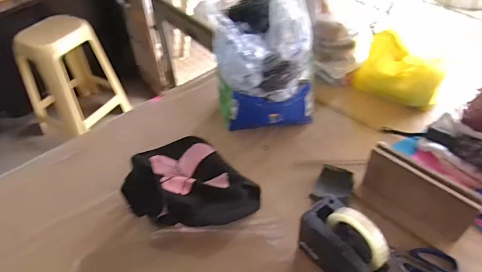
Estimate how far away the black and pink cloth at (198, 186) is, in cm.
72.0
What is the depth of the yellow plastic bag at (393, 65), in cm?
87.6
